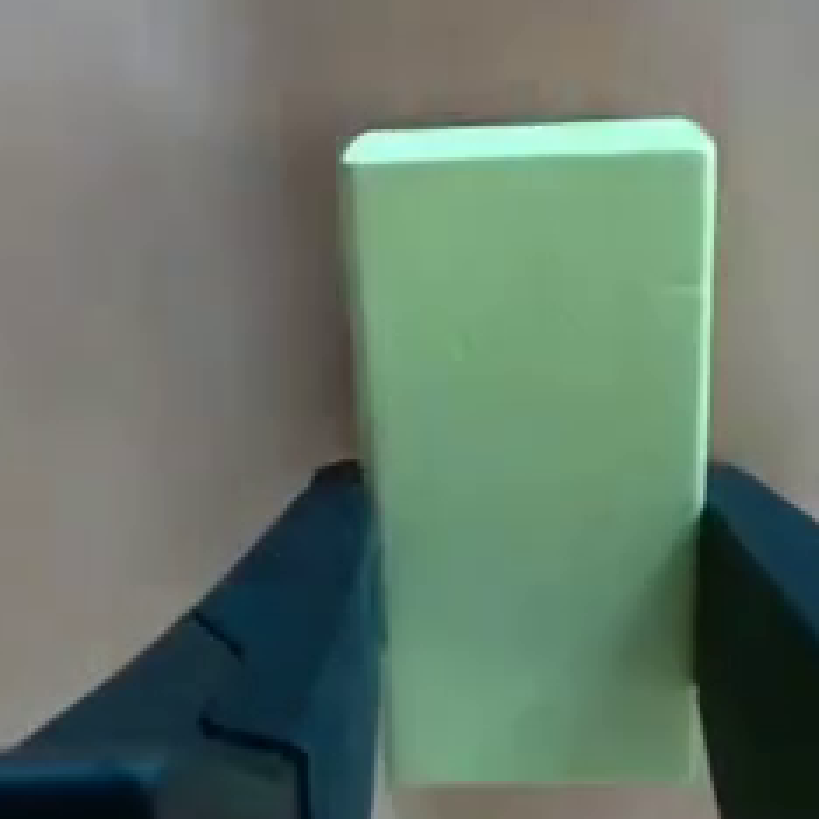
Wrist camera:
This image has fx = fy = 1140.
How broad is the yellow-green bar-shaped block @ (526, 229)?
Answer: 2.9 cm
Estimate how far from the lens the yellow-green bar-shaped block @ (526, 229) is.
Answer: 9.1 cm
